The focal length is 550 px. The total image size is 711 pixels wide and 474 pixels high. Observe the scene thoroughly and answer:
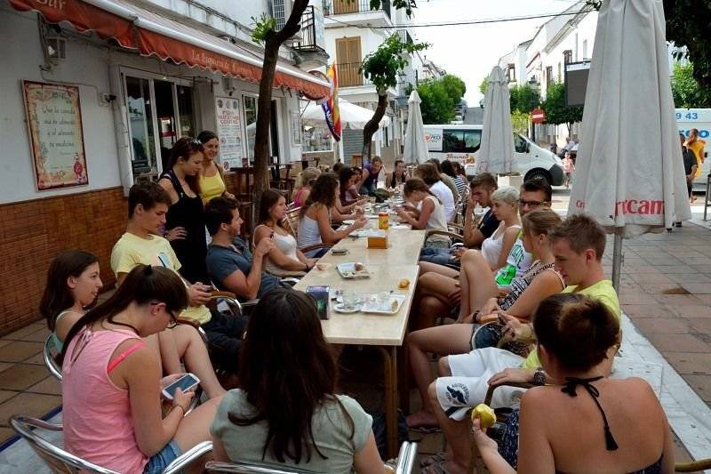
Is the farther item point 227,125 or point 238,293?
point 227,125

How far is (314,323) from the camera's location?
1.62 metres

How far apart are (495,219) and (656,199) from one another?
6.98 ft

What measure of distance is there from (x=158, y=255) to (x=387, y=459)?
171 centimetres

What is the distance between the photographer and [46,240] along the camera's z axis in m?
5.30

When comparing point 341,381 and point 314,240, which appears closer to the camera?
point 341,381

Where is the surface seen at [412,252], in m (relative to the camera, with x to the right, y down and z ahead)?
(0.47, 0.12, 4.52)

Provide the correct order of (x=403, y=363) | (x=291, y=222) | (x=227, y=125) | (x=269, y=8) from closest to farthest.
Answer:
(x=403, y=363), (x=291, y=222), (x=227, y=125), (x=269, y=8)

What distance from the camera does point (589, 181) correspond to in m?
3.48

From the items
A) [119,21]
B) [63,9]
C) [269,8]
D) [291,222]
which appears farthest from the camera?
[269,8]

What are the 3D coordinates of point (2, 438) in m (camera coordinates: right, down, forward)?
(-1.97, 1.13, 3.08)

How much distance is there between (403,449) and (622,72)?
2705mm

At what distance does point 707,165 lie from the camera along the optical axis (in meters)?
14.5

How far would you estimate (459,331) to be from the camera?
3295mm

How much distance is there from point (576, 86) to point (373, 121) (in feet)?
19.0

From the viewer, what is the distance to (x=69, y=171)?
5695mm

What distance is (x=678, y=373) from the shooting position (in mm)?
3752

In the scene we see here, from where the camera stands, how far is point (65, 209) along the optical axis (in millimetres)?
5559

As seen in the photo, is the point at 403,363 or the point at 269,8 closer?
the point at 403,363

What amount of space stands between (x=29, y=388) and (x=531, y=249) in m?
3.44

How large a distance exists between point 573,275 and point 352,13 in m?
27.9

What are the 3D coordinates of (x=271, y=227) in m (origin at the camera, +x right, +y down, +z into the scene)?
(-0.68, -0.08, 4.48)

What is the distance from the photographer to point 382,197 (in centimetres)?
938
